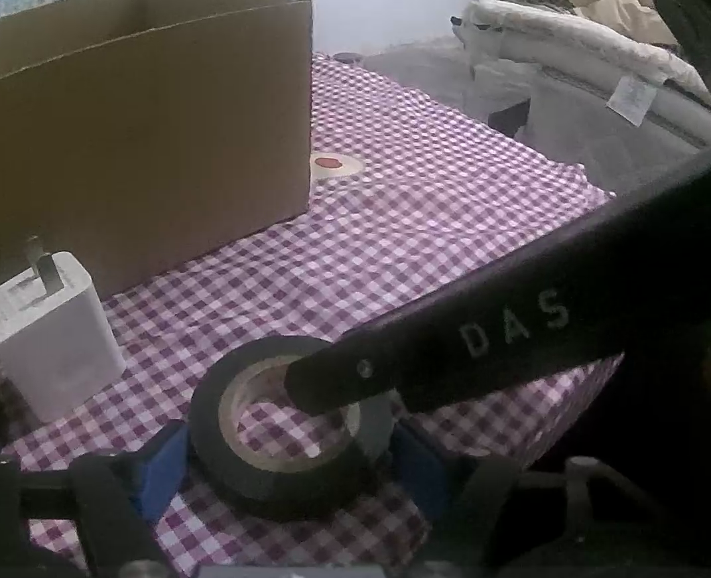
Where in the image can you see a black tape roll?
[280, 466]

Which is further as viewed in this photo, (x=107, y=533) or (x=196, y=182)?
(x=196, y=182)

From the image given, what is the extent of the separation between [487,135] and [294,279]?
0.22 metres

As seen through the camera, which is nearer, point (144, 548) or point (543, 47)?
point (144, 548)

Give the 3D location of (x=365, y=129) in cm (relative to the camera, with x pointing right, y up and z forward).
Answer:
(0.9, 11.5, 34.5)

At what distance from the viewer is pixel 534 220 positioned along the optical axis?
26.8cm

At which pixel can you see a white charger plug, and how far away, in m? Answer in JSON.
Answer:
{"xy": [47, 335], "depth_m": 0.146}

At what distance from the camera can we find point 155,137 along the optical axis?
0.18 meters

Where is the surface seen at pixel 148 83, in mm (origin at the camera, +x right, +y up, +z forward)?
(-78, 82, 170)

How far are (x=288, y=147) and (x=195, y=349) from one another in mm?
110

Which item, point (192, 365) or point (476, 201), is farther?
point (476, 201)

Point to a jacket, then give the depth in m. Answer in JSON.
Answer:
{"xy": [585, 7], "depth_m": 0.645}

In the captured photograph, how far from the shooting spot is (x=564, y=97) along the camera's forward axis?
690 mm

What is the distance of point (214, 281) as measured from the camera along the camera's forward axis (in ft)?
0.71

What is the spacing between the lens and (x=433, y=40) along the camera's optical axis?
2.36 meters

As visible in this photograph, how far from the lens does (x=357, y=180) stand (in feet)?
0.94

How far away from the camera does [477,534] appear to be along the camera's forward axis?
0.07 meters

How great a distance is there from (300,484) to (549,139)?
755 millimetres

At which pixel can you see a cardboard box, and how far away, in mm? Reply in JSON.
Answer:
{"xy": [73, 139], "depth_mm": 161}

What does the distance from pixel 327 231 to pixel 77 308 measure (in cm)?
13.1

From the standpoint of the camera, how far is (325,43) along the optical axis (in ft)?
6.26
